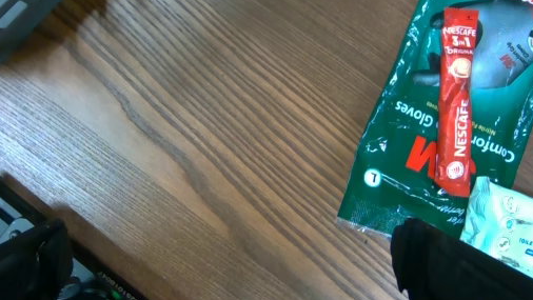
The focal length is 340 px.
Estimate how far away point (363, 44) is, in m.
0.302
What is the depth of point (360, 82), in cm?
30.1
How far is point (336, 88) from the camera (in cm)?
30.1
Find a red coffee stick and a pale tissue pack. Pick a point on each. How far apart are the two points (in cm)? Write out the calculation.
Red coffee stick: at (459, 31), depth ~ 28.2 cm
Pale tissue pack: at (517, 227), depth ~ 26.5 cm
Difference in the image plane ~ 16.2 cm
Depth difference = 28.2 - 26.5 = 1.7 cm
Total distance = sqrt(difference in the image plane**2 + depth difference**2) = sqrt(16.2**2 + 1.7**2) = 16.3 cm
